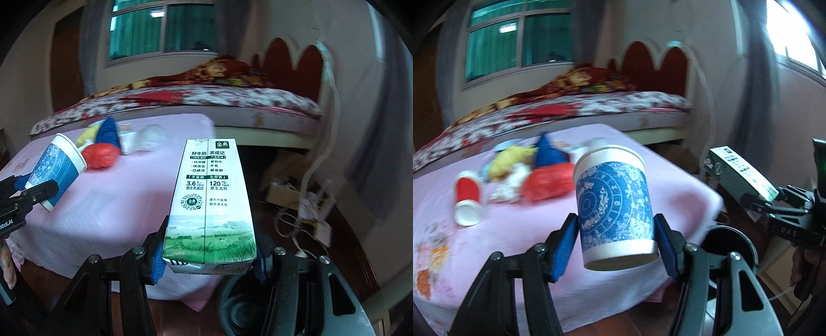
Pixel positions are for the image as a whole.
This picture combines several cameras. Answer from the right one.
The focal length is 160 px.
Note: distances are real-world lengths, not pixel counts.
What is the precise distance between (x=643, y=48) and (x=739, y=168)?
4.955ft

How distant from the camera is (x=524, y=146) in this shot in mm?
452

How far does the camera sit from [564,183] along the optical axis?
230 mm

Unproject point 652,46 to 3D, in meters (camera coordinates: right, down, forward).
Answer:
(0.327, -1.136, 1.014)

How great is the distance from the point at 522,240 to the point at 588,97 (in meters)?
0.964

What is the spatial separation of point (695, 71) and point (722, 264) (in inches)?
45.75

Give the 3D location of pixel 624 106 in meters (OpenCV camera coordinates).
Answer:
(0.043, -0.343, 0.719)

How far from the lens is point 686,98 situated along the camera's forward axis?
92.7 cm

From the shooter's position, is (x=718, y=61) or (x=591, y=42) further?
(x=591, y=42)

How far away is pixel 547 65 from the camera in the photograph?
4.885 feet

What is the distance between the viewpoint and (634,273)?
169 millimetres

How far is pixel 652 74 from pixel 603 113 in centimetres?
84.7

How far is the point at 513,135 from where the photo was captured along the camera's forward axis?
20.55 inches

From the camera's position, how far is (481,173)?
274 millimetres

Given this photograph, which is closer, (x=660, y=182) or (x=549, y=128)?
(x=660, y=182)

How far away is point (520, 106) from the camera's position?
839 mm

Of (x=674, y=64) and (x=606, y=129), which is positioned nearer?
(x=606, y=129)

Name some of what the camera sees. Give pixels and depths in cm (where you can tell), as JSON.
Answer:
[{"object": "pink-covered desk", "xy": [521, 233], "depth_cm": 19.0}, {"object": "blue-patterned paper cup", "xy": [613, 204], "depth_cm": 9.2}, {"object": "red bag", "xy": [547, 182], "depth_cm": 22.4}, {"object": "red cup", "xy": [467, 199]}]
